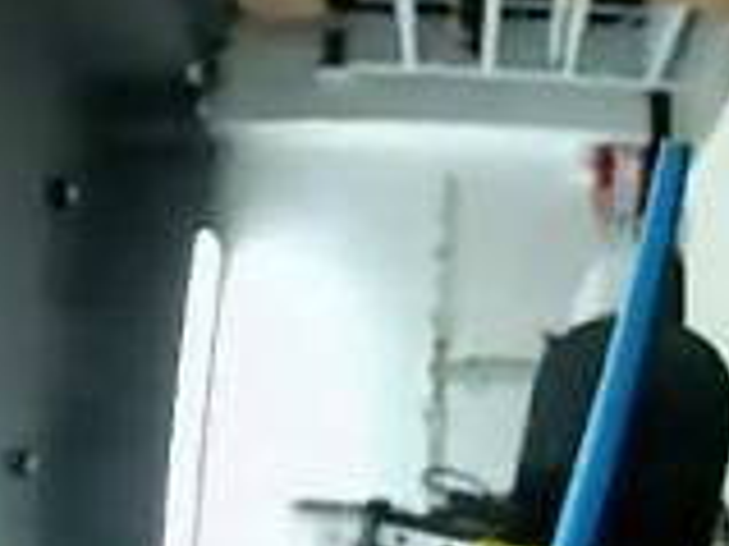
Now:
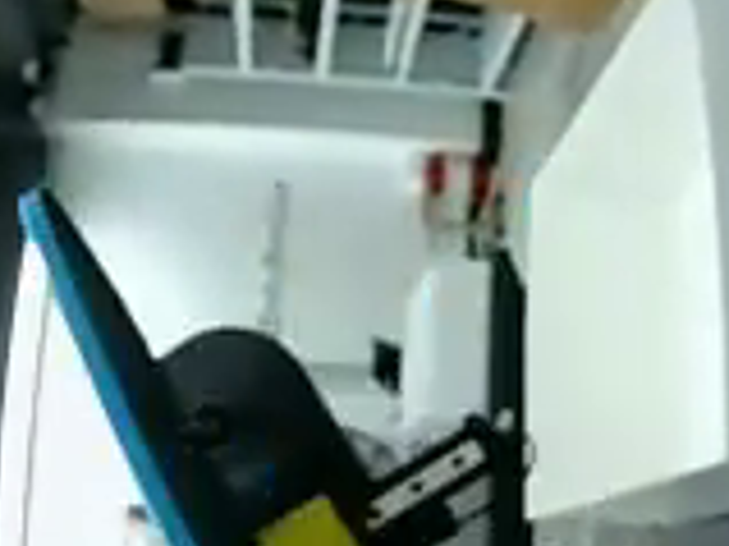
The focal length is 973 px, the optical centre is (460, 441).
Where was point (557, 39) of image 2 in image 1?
[720, 26]
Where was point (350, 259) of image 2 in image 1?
[522, 251]
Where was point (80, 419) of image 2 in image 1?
[251, 415]
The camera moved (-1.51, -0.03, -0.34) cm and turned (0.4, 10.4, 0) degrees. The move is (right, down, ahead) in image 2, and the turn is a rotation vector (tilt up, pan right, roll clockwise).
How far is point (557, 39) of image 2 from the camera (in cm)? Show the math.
In image 1: (720, 26)
Lens distortion: too large to triangulate
Estimated depth ≈ 414.6 cm
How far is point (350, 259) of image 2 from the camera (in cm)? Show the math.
In image 1: (522, 251)
Lens distortion: small
Corrected for the turn = (522, 251) rotated by (-0.4, -10.4, 0) degrees = (345, 257)
Disparity in x = 345 − 350 = -5 px, too small to triangulate
Estimated depth ≈ 507.0 cm
